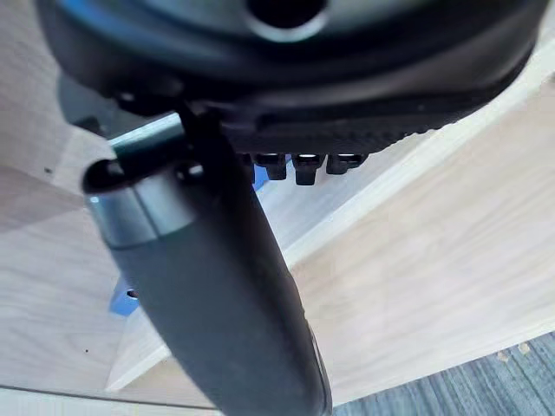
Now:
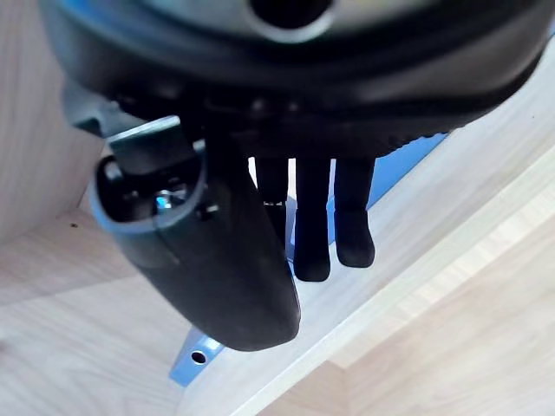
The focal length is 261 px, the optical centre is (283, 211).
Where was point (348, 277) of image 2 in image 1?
hidden
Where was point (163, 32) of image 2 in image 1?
on the gripper
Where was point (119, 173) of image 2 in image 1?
on the gripper
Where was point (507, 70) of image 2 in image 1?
on the gripper
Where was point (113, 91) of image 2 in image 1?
on the gripper
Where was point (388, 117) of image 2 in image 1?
on the gripper
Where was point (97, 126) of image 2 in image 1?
on the gripper
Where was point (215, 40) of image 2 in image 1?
on the gripper
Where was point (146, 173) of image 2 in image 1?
on the gripper
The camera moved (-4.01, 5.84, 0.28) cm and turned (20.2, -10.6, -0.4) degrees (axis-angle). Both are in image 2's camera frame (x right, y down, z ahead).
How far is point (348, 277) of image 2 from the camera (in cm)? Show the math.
Same point in image 1: hidden, so can't triangulate
Estimated depth ≈ 21.5 cm
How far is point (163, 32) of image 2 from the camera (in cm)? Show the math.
Same point in image 1: it moves with the camera, so can't triangulate
Estimated depth ≈ 3.7 cm
